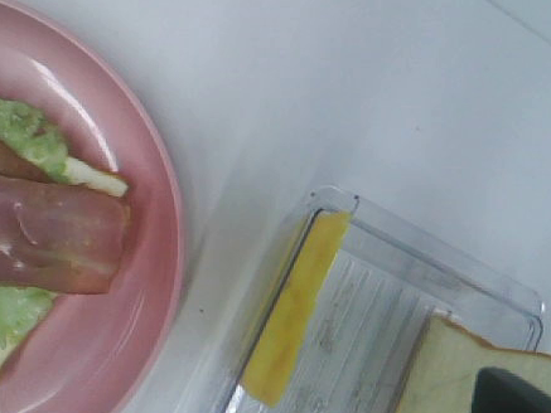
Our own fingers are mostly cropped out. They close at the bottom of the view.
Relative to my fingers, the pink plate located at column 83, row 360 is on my left.
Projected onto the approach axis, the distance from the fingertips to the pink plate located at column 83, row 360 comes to 15 centimeters.
